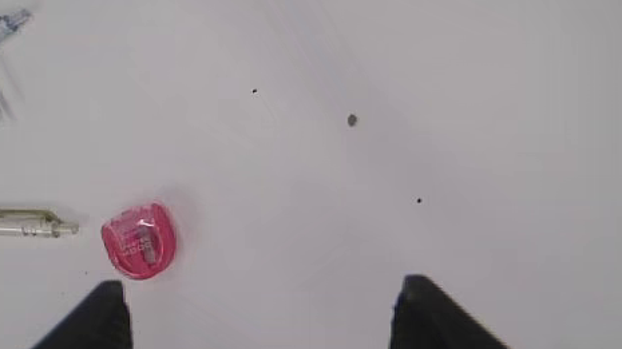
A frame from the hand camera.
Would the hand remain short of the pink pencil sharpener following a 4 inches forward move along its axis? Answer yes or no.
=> Yes
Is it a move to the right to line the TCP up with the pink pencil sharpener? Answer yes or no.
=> No
